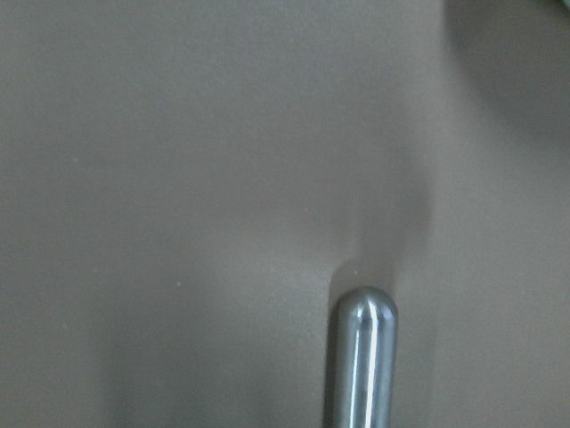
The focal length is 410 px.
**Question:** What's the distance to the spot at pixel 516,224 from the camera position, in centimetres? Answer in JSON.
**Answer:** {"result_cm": 18.2}

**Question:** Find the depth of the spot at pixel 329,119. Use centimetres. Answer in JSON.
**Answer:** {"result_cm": 16.5}

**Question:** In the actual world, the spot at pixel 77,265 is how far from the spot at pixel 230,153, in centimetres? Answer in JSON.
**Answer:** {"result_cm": 7.8}

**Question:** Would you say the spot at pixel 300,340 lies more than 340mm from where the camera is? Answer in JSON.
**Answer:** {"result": false}

